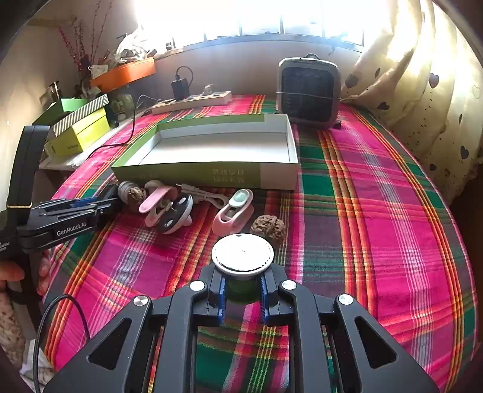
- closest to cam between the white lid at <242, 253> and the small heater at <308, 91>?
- the white lid
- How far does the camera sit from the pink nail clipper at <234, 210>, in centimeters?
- approximately 17cm
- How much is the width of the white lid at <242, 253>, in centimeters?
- approximately 3cm
